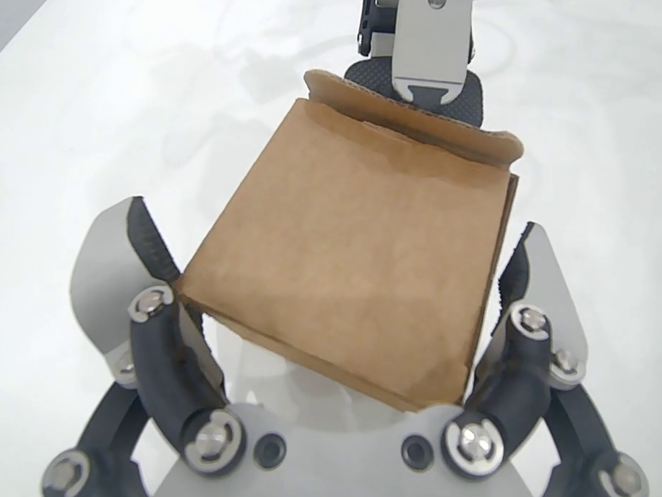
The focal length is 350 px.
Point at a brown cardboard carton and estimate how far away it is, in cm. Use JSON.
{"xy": [353, 250], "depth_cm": 9.8}
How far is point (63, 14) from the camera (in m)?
0.277
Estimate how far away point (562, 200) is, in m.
0.205
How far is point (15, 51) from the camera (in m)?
0.255
